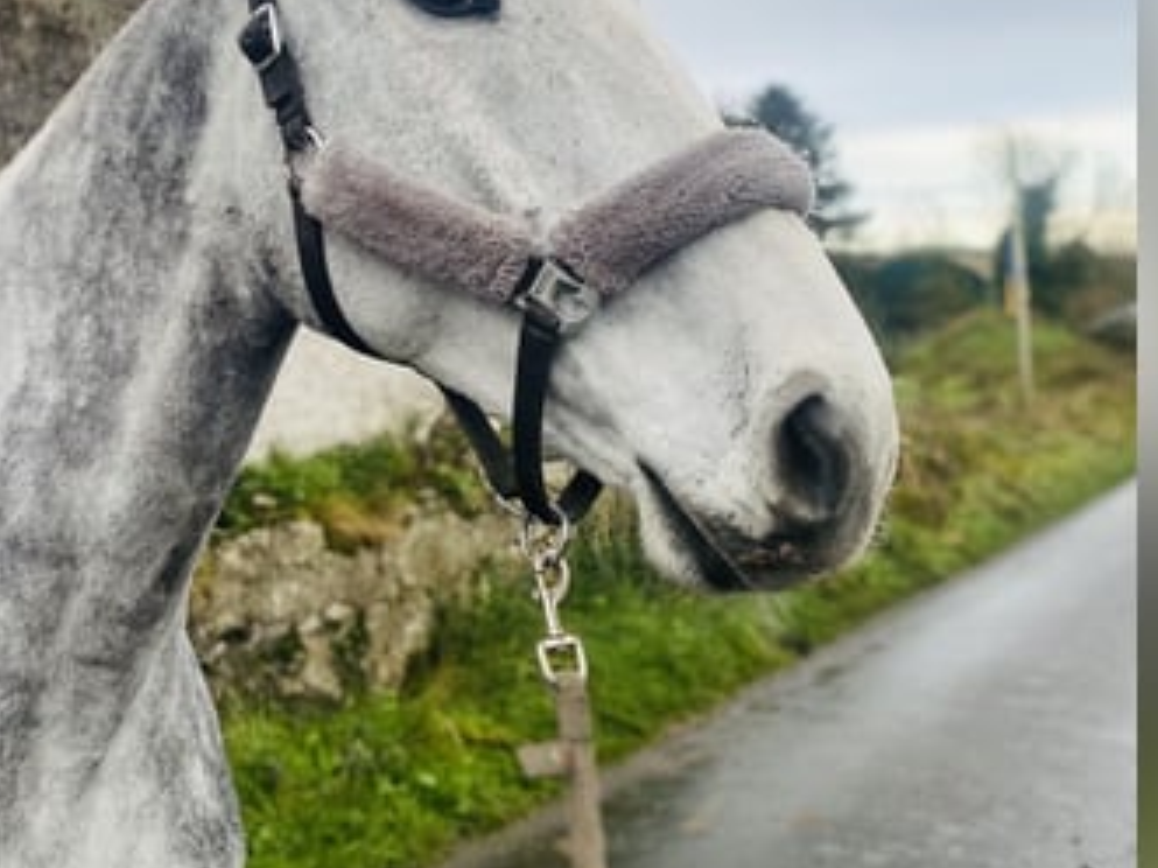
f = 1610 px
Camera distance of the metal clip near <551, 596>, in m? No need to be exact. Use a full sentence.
The camera sees the metal clip near <551, 596> at a depth of 1.00 metres.
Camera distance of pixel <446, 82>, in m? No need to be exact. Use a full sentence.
The camera sees pixel <446, 82> at a depth of 0.95 metres.
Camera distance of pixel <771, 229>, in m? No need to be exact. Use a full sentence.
The camera sees pixel <771, 229> at a depth of 0.88 metres.
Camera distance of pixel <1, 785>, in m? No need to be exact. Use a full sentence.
The camera sees pixel <1, 785> at a depth of 1.09 metres.
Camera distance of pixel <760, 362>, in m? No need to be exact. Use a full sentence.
The camera sees pixel <760, 362> at a depth of 0.85 metres.
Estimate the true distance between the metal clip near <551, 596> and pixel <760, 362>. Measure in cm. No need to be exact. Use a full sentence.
Measured point to point, the metal clip near <551, 596> and pixel <760, 362> are 24 centimetres apart.
